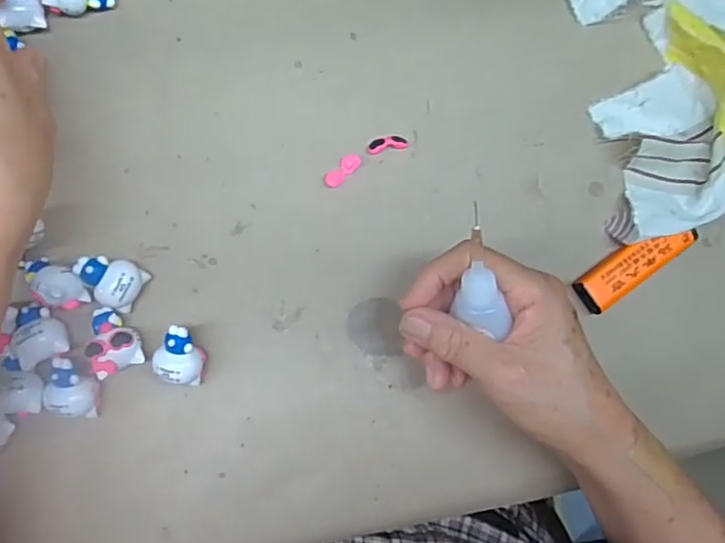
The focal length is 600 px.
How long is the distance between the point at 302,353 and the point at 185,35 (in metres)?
0.197

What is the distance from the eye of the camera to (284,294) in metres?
0.339

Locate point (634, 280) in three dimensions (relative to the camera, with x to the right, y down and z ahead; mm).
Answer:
(160, 5, 350)

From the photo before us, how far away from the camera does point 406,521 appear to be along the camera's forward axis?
0.339 m

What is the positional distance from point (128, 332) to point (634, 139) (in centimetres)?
30.3

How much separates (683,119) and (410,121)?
0.571 ft

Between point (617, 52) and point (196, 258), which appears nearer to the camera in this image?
point (196, 258)

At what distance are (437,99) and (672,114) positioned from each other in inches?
5.89

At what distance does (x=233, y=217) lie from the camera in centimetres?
34.0

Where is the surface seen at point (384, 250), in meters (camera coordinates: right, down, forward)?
(0.013, -0.012, 0.350)

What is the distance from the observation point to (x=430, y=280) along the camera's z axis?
0.972 feet

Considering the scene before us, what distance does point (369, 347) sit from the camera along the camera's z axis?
1.121 ft

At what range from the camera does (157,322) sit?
12.89 inches

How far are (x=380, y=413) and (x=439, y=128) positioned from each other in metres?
0.174

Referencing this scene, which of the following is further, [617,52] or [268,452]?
[617,52]

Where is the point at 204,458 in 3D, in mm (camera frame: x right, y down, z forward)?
(-86, 101, 324)

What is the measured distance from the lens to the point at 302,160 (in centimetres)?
34.7

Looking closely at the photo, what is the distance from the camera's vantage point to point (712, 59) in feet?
1.185

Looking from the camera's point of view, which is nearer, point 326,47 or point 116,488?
point 116,488

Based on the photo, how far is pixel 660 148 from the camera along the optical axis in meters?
0.351

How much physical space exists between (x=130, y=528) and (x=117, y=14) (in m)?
0.286
